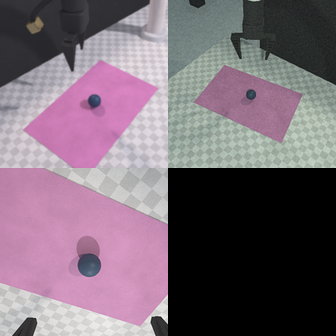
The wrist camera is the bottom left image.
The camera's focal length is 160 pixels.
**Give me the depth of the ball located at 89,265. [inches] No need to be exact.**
9

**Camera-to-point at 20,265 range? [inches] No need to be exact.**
11

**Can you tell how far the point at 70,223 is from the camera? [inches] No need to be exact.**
9

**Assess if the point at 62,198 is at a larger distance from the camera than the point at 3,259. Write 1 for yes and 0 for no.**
0

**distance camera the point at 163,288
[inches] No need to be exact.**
11

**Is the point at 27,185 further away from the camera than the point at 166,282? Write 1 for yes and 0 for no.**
0

